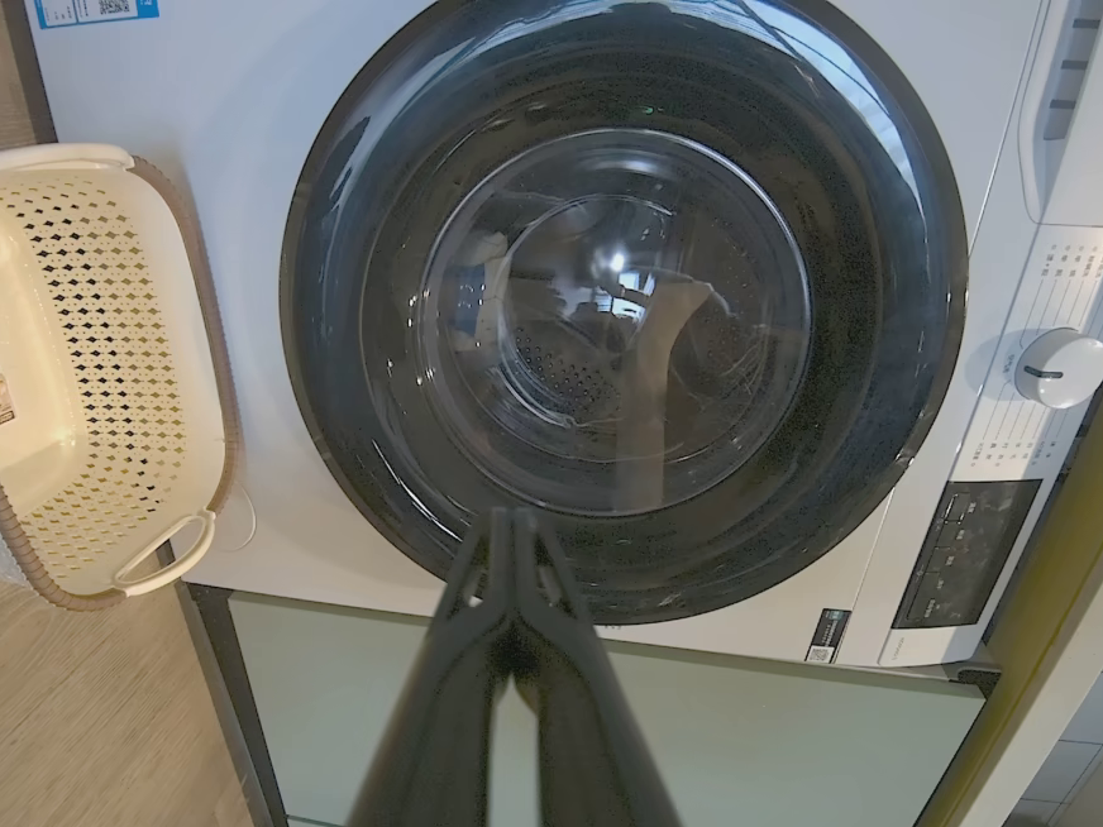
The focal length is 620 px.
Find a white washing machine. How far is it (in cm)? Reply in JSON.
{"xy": [681, 261], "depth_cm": 44.5}
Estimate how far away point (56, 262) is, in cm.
48.4
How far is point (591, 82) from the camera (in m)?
0.39
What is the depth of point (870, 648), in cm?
52.5
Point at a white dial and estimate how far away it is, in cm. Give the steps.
Location: (1063, 364)
Opposite edges: (1023, 351), (1099, 385)
Size in the image = √((1099 - 1023)² + (385 - 351)²) = 83 px
Real size ≈ 5.7 cm
Distance = focal length · real size / size in the image = 620 · 5.7 / 83 = 42.6 cm
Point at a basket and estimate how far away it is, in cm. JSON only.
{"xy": [0, 286], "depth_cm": 46.5}
